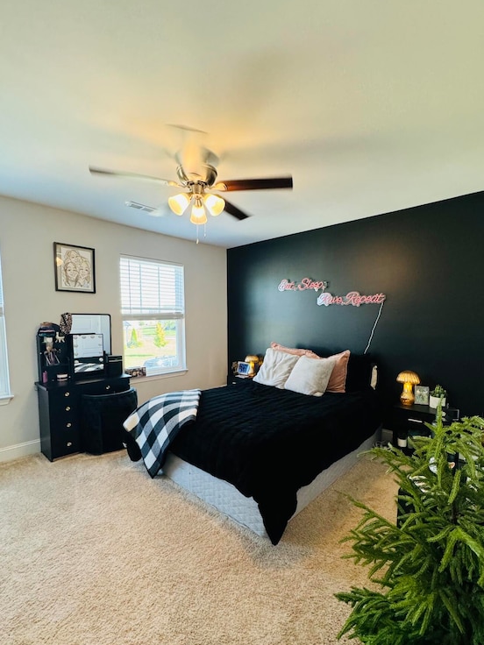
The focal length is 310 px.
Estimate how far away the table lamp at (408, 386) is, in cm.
331.6
